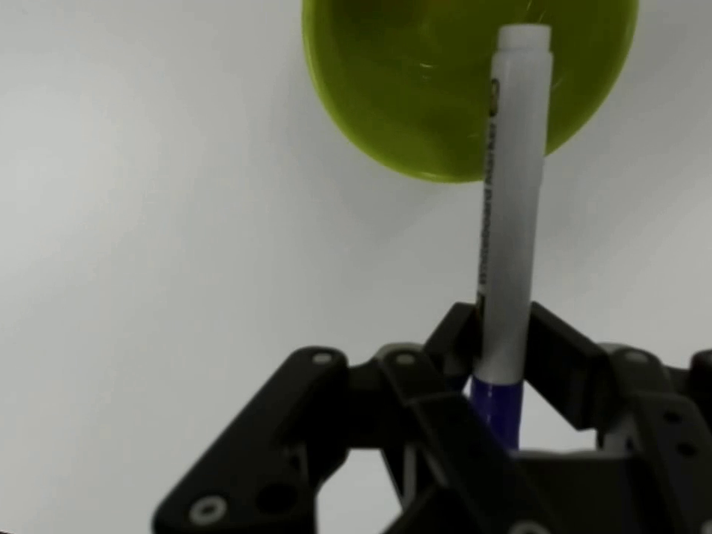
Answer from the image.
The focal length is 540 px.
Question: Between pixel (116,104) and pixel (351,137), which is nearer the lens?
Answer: Pixel (351,137).

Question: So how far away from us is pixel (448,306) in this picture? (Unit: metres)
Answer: 0.328 m.

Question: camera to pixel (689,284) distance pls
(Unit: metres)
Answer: 0.309 m.

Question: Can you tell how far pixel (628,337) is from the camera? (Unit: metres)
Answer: 0.338 m.

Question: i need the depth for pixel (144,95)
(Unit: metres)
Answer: 0.257 m.

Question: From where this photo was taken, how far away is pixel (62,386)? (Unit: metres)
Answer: 0.397 m.

